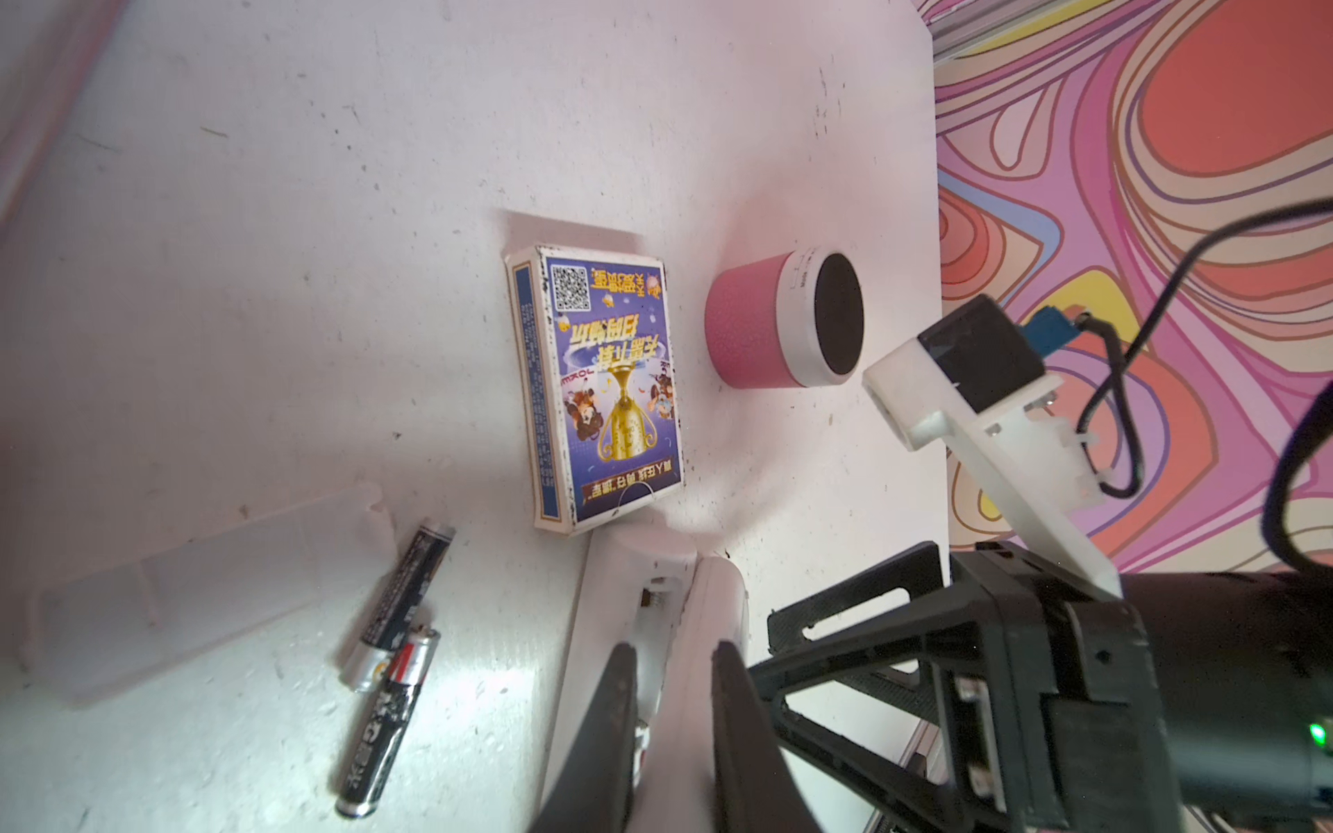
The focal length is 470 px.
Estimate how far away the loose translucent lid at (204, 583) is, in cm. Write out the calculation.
Actual size ≈ 2.3 cm
Opposite edges: (190, 541), (224, 642)
Size in the image = √((224 − 190)² + (642 − 541)²) = 107 px
Distance = focal length × actual size ÷ size in the image = 470 × 2.3 ÷ 107 = 10.1 cm
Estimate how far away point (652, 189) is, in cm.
20.9
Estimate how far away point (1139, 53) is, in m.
0.474
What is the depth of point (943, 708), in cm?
12.7
